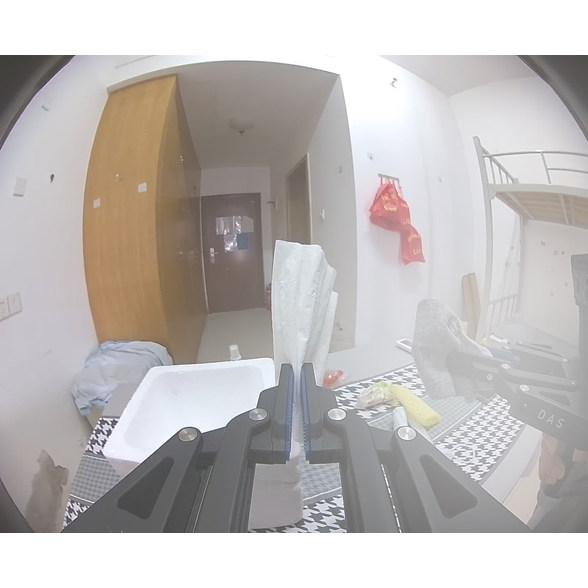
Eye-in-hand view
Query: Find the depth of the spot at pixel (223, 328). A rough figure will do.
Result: 10 ft
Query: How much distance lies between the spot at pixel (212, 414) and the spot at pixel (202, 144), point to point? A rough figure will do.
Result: 11 ft
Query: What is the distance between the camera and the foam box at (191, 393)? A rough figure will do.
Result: 1 ft
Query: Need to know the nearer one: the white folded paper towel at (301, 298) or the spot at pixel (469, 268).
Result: the white folded paper towel at (301, 298)
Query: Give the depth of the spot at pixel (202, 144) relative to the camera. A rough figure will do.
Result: 7 ft
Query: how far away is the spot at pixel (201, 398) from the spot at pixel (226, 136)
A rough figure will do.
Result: 10 ft
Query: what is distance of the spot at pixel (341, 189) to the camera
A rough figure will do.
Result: 5 ft
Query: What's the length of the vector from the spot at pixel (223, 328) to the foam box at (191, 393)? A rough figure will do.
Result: 10 ft
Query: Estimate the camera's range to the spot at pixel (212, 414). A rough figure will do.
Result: 1 ft
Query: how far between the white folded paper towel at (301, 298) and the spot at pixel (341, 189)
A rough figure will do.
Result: 5 ft
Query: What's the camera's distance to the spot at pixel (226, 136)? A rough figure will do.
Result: 7 ft
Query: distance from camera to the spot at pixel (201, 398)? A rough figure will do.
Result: 1 ft
